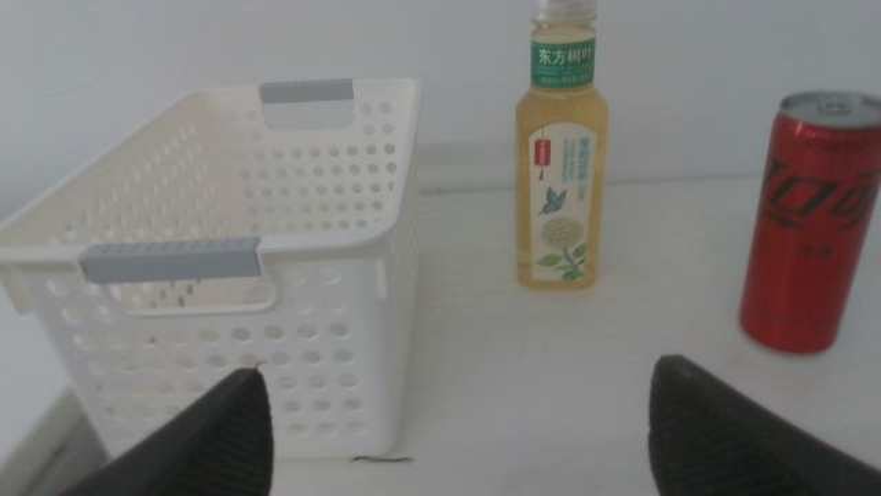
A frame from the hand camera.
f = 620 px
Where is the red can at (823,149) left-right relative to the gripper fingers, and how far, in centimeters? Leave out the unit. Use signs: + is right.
19
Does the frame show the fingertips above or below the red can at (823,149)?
below
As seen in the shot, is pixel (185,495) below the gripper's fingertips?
yes
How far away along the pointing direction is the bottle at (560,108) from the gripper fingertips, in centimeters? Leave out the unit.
30
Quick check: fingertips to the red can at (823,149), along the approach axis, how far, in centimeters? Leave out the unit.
21
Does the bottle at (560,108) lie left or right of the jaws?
right
